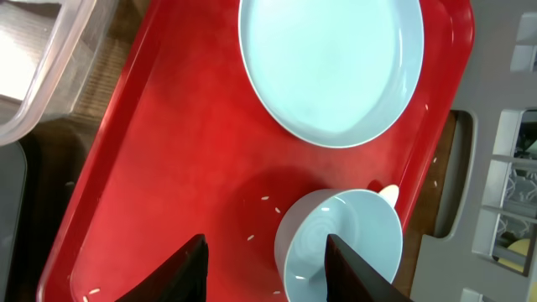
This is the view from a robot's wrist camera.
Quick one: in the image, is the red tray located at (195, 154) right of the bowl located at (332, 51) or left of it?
left
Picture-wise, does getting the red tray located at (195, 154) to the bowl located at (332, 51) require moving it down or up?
up
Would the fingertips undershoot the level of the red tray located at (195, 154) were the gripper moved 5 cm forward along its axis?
yes
